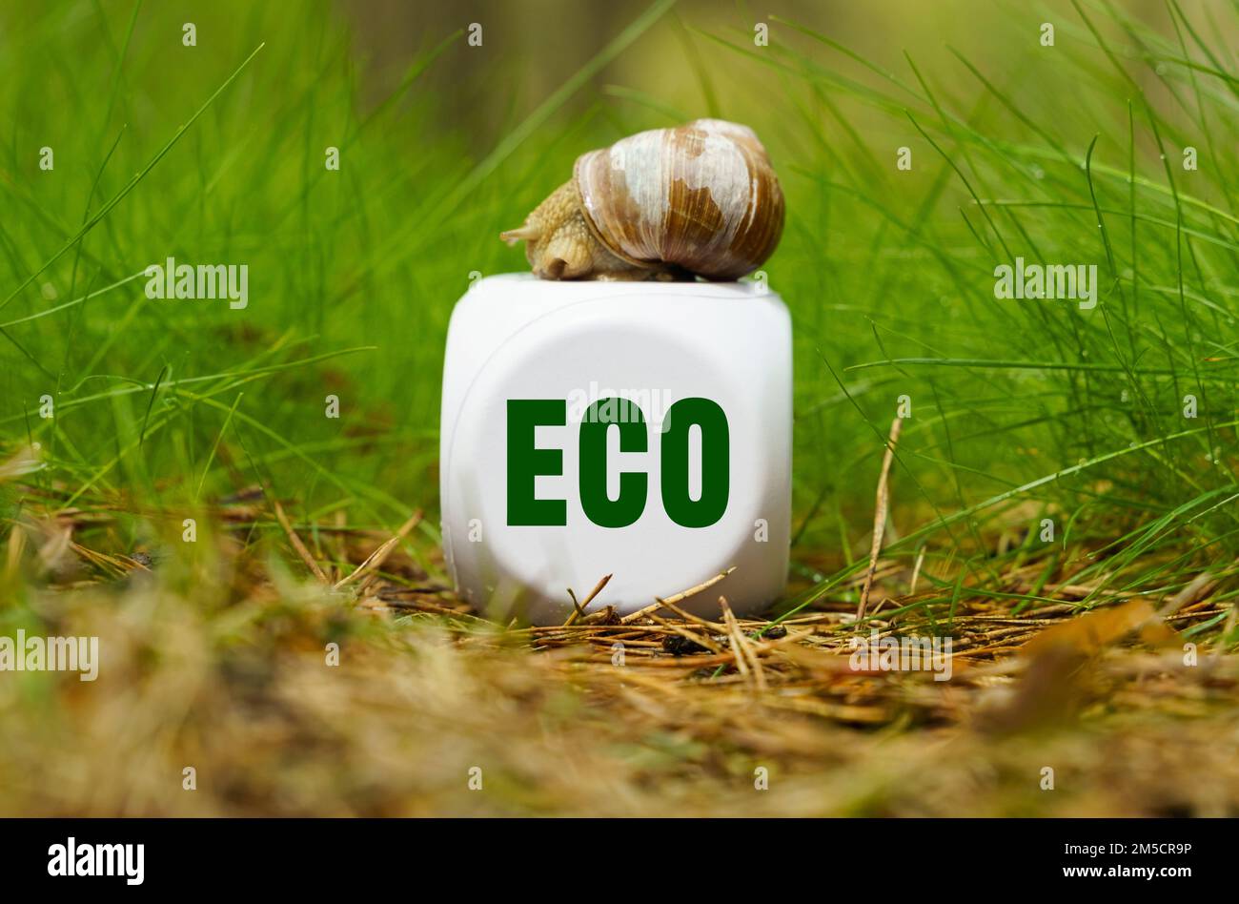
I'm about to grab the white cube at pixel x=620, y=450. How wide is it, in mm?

Somewhere near 50 mm.

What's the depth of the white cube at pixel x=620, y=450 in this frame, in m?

0.232 m.

